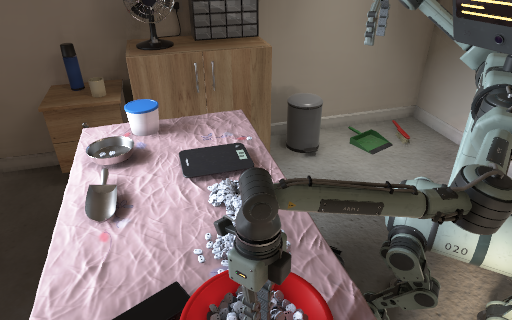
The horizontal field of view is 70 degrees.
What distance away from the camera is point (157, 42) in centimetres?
202.1

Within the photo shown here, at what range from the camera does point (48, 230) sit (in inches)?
76.57

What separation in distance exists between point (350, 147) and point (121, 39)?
5.643 ft

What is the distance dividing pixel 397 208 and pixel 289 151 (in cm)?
217.6

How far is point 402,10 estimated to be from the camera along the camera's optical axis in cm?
267.4

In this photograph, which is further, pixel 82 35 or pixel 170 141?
pixel 82 35

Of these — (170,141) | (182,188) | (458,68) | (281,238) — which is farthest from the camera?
(458,68)

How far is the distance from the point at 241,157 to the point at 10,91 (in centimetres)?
183.6

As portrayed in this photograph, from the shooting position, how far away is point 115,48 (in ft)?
7.442

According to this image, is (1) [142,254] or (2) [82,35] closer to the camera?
(1) [142,254]

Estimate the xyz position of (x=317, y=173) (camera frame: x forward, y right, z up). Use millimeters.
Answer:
(2407, 404, -89)

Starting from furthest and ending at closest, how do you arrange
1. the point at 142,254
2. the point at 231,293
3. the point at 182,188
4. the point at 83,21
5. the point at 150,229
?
the point at 83,21
the point at 182,188
the point at 150,229
the point at 142,254
the point at 231,293

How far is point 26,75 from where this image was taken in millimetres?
2206

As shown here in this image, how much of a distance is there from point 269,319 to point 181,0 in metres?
2.101

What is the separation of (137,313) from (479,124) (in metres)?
0.762

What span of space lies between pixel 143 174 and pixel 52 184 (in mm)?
1527

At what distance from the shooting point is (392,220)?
1170 mm

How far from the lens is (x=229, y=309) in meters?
0.661

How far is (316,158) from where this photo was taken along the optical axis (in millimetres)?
2573

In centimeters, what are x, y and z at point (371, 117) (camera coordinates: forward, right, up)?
(306.0, 96.5, 35.5)

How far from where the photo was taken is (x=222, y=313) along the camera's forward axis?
0.645 metres

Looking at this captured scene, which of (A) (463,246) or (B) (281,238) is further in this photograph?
(A) (463,246)

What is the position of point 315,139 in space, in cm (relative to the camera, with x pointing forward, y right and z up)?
(261.5, 42.5, 14.6)
